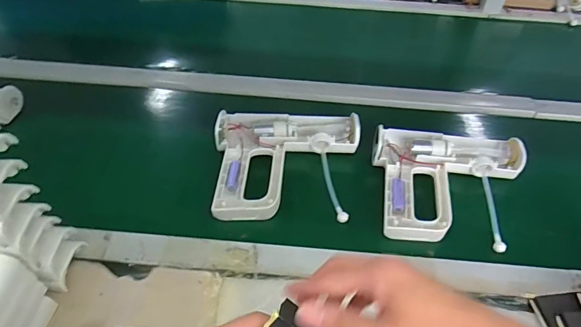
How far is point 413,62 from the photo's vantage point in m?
1.232

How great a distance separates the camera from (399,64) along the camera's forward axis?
1.263 meters

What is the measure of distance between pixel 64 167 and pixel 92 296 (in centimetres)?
37.7

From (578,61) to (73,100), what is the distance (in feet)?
4.391

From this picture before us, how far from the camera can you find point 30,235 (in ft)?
1.381

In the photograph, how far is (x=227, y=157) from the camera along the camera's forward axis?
1.955ft

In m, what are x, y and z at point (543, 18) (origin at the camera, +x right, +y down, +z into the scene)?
(0.604, -0.347, 0.968)

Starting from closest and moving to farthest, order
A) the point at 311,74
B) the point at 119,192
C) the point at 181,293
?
the point at 181,293
the point at 119,192
the point at 311,74

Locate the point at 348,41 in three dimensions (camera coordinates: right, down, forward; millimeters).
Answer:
(186, -389, 1290)

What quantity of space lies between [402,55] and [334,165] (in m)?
0.697

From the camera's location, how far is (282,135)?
0.623 metres

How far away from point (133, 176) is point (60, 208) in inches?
5.73

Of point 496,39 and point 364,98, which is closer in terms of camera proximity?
point 364,98

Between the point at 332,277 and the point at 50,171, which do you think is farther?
the point at 50,171

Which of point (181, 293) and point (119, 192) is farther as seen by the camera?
point (119, 192)

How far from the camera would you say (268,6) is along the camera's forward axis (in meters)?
1.269

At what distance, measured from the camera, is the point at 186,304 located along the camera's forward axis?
47.5 cm

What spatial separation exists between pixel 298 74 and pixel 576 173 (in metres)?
0.986

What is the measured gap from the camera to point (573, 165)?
0.604 metres

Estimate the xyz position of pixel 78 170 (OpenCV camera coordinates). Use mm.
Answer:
(-411, 14, 784)

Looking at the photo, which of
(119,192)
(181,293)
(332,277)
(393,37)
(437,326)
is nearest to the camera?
(437,326)

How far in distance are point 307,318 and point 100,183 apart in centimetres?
66.1

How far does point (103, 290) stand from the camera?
0.478m
